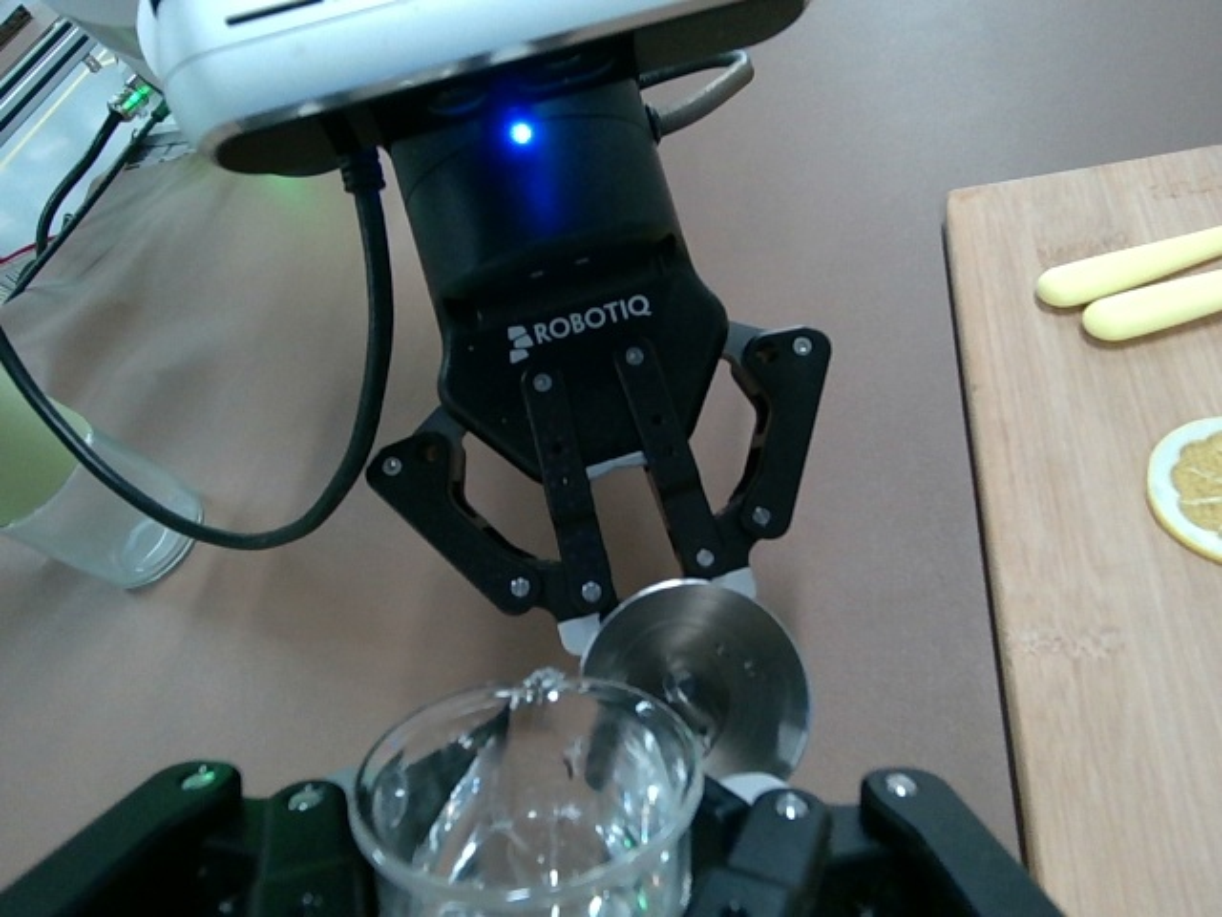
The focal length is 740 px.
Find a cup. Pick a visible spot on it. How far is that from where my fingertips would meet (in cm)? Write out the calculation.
Where the fingertips would meet: at (567, 731), depth ≈ 16.4 cm
Cup: at (541, 793), depth ≈ 11.8 cm
Forward = object depth - fingertip depth = 11.8 - 16.4 = -4.6 cm
Right of the fingertips ≈ -0.1 cm
Down from the fingertips ≈ -0.7 cm
Total distance = √(forward² + right² + down²) = √((-4.6)² + (-0.1)² + (-0.7)²) = 4.7 cm
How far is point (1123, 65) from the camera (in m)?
0.409
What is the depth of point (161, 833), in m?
0.092
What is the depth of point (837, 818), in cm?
10.8
